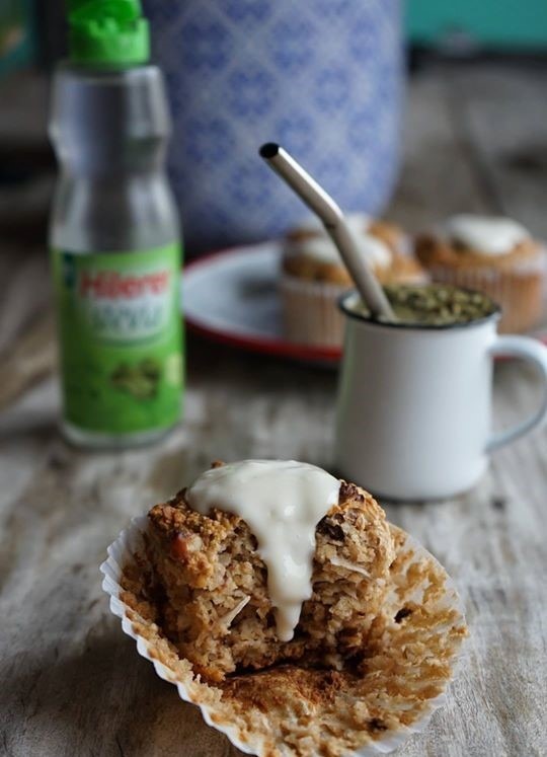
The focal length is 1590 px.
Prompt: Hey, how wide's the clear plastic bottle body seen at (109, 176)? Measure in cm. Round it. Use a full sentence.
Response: In reality, the clear plastic bottle body seen at (109, 176) is 4 centimeters wide.

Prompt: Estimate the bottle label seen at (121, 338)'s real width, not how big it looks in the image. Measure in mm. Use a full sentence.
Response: The width of the bottle label seen at (121, 338) is 47 millimeters.

